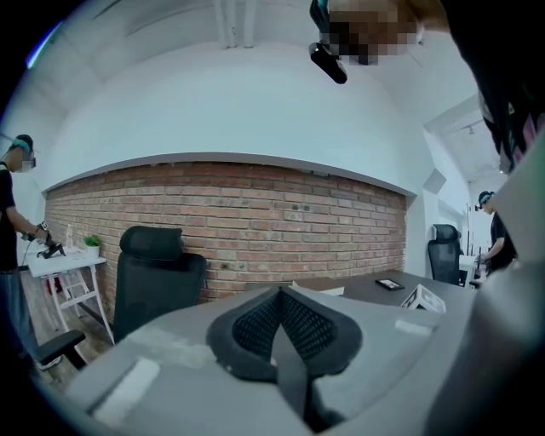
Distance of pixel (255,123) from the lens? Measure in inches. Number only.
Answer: 23.2
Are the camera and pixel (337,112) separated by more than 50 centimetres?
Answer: Yes.
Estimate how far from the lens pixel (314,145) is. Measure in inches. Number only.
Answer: 24.5
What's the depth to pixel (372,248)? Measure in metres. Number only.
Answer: 0.809
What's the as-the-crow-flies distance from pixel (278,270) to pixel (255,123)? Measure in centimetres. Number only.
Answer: 81.8
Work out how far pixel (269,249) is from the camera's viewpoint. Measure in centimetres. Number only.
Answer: 70.5
